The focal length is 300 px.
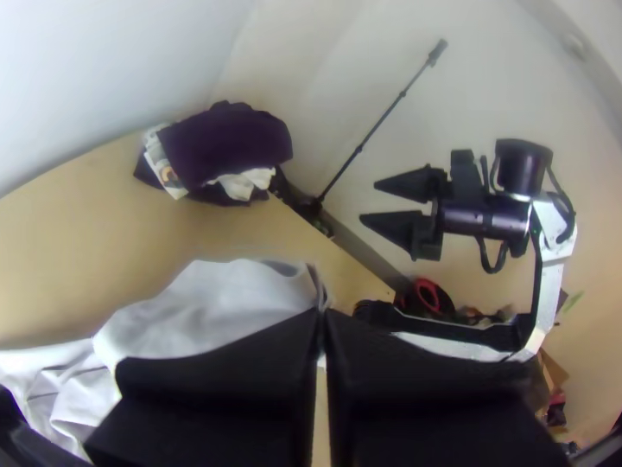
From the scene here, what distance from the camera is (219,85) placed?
3.199 feet

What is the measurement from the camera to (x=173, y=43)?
0.622m

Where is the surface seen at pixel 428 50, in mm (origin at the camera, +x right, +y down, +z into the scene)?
(638, -1011, 1323)

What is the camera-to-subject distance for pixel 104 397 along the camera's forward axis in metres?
0.276

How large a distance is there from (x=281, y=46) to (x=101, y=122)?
2.775 feet

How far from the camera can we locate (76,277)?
0.352 m

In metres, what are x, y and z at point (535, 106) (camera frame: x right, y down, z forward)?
(1.175, -0.680, 1.138)

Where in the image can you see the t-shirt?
(204, 310)

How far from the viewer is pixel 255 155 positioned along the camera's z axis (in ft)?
1.902

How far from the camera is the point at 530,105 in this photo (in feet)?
3.773

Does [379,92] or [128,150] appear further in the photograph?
[379,92]

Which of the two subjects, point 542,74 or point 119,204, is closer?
point 119,204

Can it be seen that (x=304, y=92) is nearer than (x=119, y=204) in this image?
No

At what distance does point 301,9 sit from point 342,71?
666 millimetres

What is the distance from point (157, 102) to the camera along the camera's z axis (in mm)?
751

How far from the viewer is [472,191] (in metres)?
0.296

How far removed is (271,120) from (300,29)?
2.757 feet

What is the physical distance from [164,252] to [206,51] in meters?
0.673
